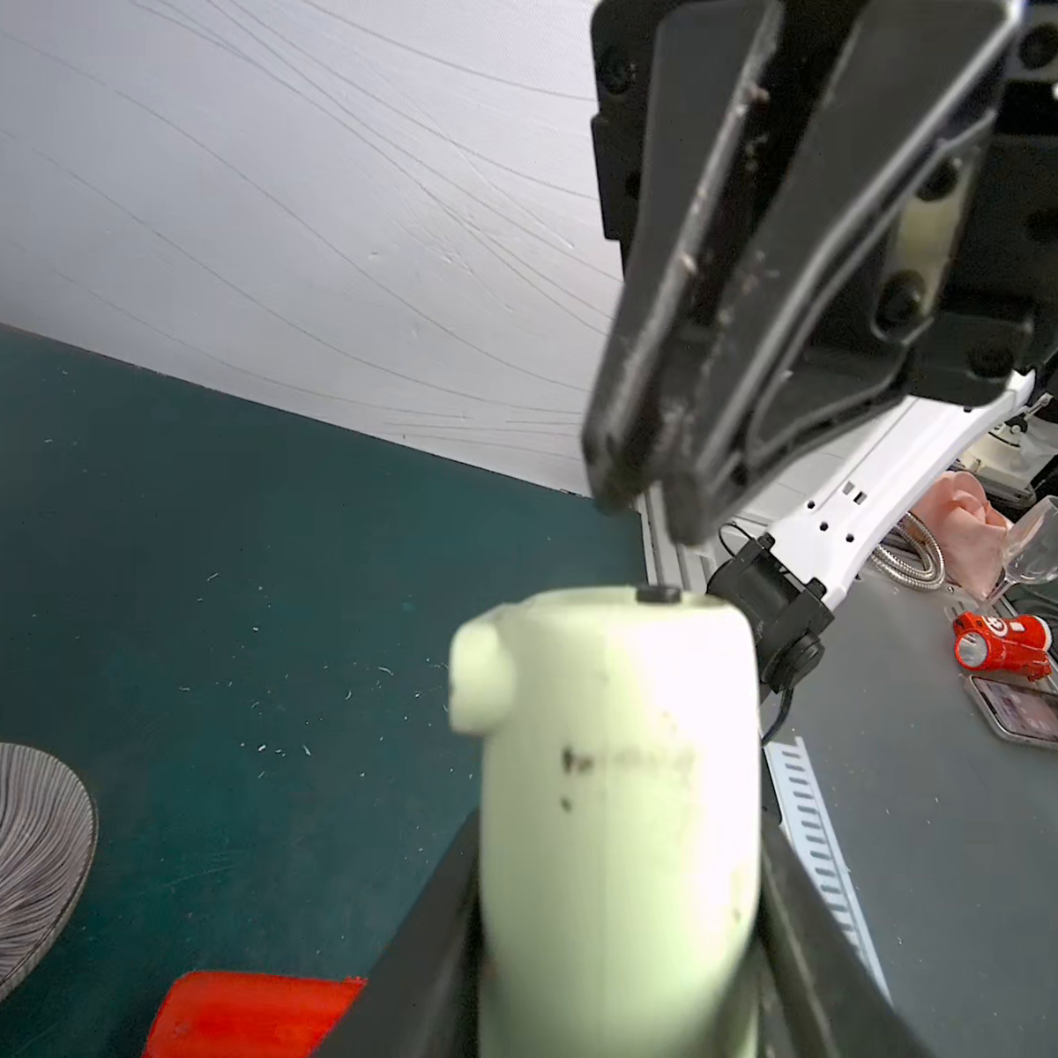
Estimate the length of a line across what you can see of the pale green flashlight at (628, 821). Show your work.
Real size ≈ 3.6 cm
Edge pixels: (479, 823), (760, 821)
Size in pixels = √((760 − 479)² + (823 − 821)²) = 281 px
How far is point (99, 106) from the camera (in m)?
0.518
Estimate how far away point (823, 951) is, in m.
0.066
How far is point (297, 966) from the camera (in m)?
0.284
